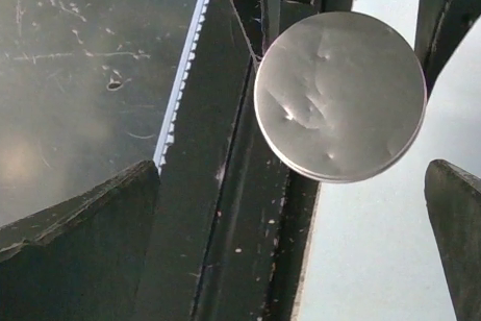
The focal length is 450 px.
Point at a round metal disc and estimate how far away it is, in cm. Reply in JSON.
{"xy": [338, 82], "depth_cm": 21.3}
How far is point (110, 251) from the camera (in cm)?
11.1
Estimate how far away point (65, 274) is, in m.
0.089
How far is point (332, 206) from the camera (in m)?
0.418
